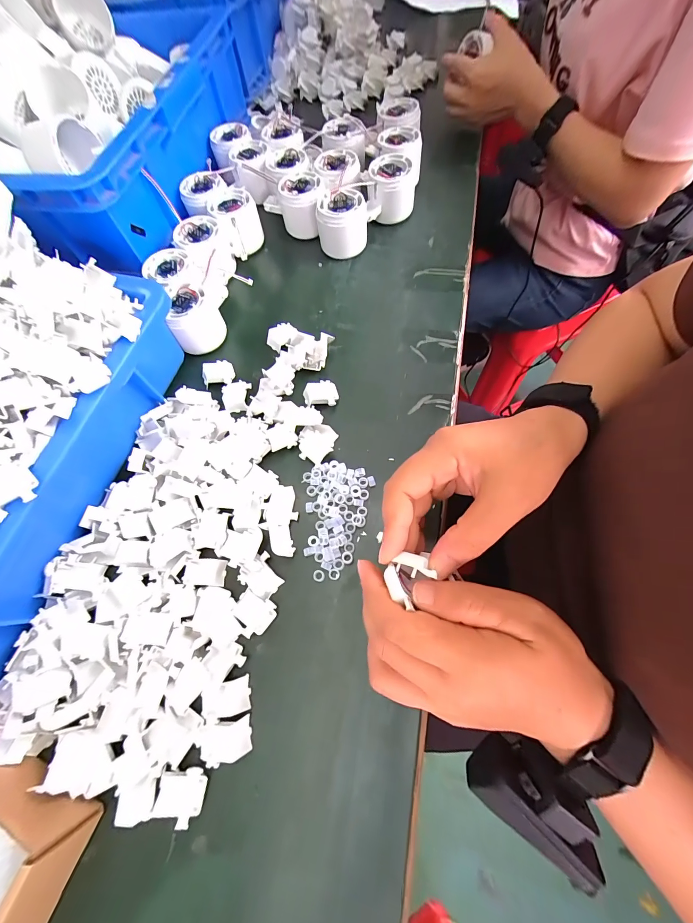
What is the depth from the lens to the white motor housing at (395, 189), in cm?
42.4
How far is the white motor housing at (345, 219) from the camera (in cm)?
40.4
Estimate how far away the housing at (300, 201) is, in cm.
42.5
